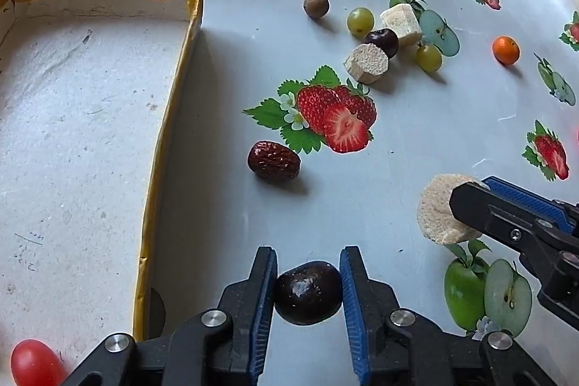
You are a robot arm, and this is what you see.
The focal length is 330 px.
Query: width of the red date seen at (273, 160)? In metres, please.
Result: 0.030 metres
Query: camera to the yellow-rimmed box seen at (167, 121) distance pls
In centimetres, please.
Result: 14.1 centimetres
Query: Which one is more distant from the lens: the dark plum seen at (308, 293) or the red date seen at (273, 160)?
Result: the red date
